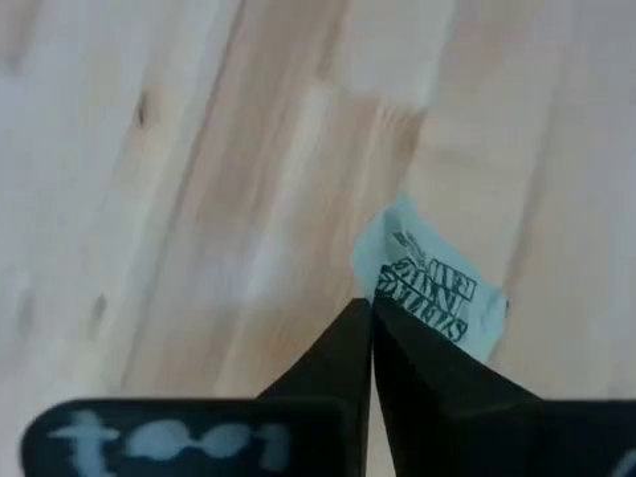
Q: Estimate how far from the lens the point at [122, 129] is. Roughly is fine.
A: The point at [122, 129] sits 0.16 metres from the camera.
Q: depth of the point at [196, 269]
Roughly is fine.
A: Measured from the camera, the point at [196, 269] is 0.16 metres away.
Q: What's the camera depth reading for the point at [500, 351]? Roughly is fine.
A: From the viewpoint of this photo, the point at [500, 351] is 0.15 metres away.
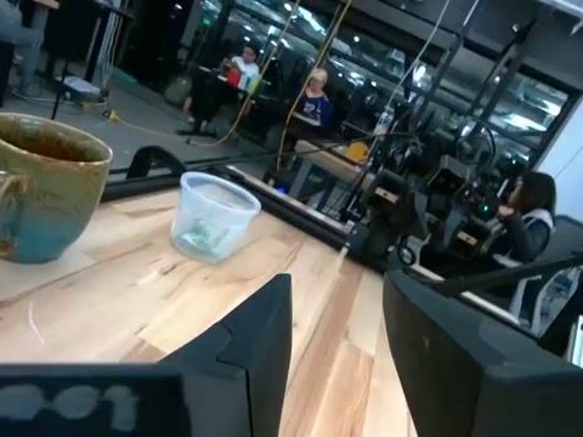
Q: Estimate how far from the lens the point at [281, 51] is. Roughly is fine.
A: The point at [281, 51] sits 4.46 metres from the camera.
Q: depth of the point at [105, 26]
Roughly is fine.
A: Measured from the camera, the point at [105, 26] is 3.74 metres away.
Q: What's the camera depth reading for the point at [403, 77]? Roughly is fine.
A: From the viewpoint of this photo, the point at [403, 77] is 4.27 metres away.
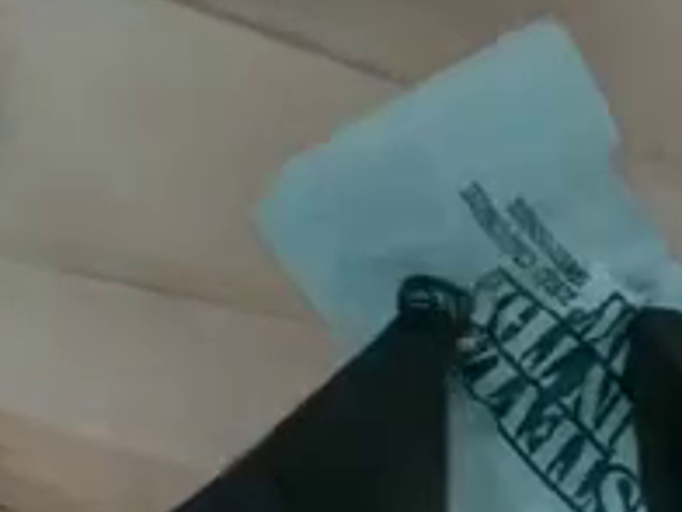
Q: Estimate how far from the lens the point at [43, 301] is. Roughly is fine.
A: The point at [43, 301] sits 0.10 metres from the camera.
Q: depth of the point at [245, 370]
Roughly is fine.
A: Measured from the camera, the point at [245, 370] is 0.10 metres away.
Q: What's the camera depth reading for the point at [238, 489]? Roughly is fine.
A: From the viewpoint of this photo, the point at [238, 489] is 0.07 metres away.
